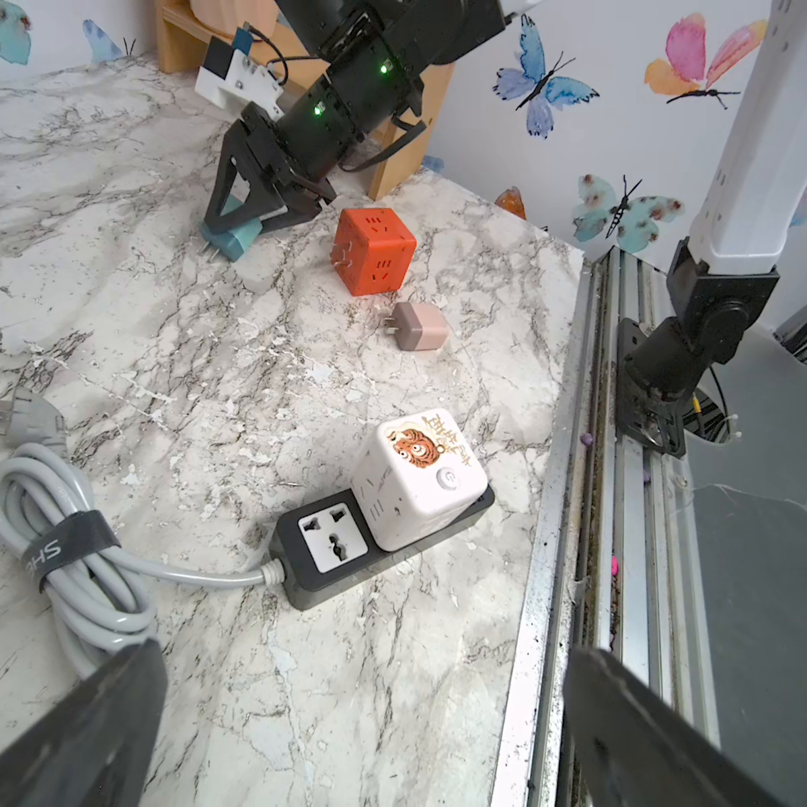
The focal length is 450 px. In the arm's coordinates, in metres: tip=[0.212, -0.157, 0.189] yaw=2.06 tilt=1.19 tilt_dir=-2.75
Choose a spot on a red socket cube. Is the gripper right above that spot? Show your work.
Red socket cube: pixel (374, 251)
Where the gripper would land: (278, 761)
Offset right in the image ~ 0.040 m
Offset up in the image ~ 0.363 m
Image right, in the arm's axes = (cos(yaw), sin(yaw)) = (cos(2.06), sin(2.06)) = (-0.470, 0.883)
Image up, in the arm's axes = (-sin(yaw), cos(yaw)) = (-0.883, -0.470)
Move = offset right * image right + offset up * image up = 0.040 * (-0.470, 0.883) + 0.363 * (-0.883, -0.470) = (-0.339, -0.135) m
Goal = tip + move = (0.212, -0.157) + (-0.339, -0.135) = (-0.127, -0.292) m
Length of the move = sqrt((-0.339)**2 + (-0.135)**2) = 0.365 m
Lined up (within 0.02 m)? 0.365 >= 0.02, so no
